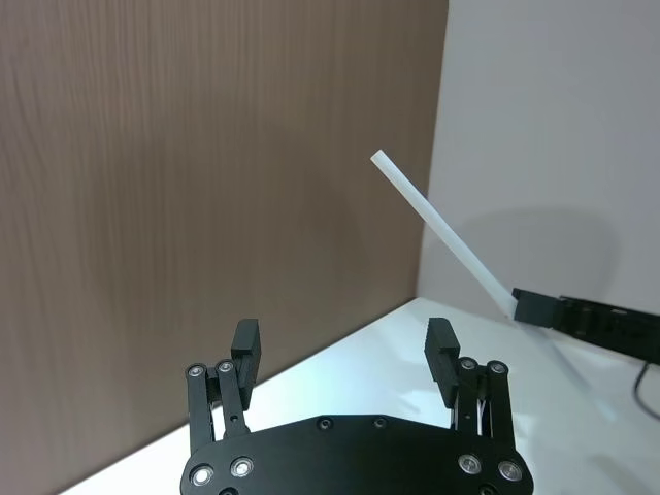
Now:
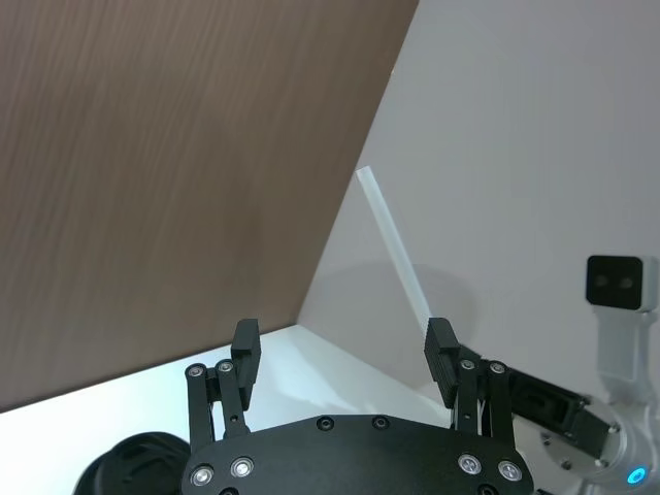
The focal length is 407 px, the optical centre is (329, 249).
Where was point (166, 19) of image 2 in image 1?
[204, 56]
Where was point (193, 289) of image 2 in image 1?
[304, 289]
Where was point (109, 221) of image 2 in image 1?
[211, 251]
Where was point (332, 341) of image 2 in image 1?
[457, 306]
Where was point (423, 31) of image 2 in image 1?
out of view
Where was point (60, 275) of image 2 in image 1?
[186, 307]
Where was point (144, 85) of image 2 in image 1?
[204, 123]
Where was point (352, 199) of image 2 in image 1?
[441, 157]
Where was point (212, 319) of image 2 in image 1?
[330, 311]
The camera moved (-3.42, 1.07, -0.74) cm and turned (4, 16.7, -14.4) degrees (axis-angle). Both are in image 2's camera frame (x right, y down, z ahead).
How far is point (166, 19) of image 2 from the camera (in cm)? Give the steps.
In image 1: (204, 56)
Lens distortion: small
With the camera's turn undone = (204, 56) rotated by (-4, -16.7, 14.4) degrees = (123, 26)
Parallax in x = 123 - 166 = -43 px
Pixels from centre = 123 - 329 = -206 px
Depth = (focal length · move right - pixels from centre · move ahead) / parallax = (407 · (-3.42) - (-206) · (-0.74)) / (-43) = (-1391.94 - 152.44) / (-43) = -1544.38 / (-43) = 35.9 cm
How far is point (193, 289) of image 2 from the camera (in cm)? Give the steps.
In image 1: (304, 289)
Lens distortion: small
With the camera's turn undone = (304, 289) rotated by (-4, -16.7, 14.4) degrees = (166, 298)
Parallax in x = 166 - 193 = -27 px
Pixels from centre = 166 - 329 = -163 px
Depth = (focal length · move right - pixels from centre · move ahead) / parallax = (407 · (-3.42) - (-163) · (-0.74)) / (-27) = (-1391.94 - 120.62) / (-27) = -1512.56 / (-27) = 56.0 cm
